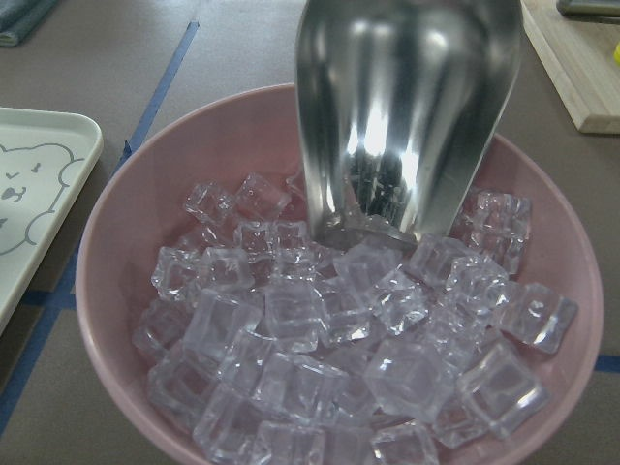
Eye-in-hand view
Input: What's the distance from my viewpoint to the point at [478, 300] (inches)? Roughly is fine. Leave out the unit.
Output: 8
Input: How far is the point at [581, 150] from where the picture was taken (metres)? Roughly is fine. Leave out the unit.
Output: 0.36
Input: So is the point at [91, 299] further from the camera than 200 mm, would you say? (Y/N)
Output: N.
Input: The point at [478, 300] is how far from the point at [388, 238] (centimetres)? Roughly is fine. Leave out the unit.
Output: 6
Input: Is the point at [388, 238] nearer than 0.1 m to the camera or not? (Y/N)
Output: N.
